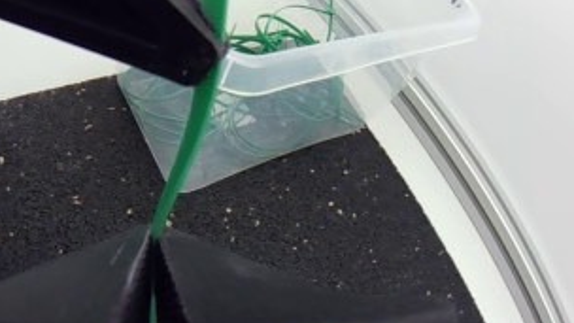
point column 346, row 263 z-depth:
0.369 metres.
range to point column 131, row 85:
0.343 metres.
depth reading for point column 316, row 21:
0.449 metres.
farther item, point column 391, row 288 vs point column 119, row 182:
Point column 391, row 288.
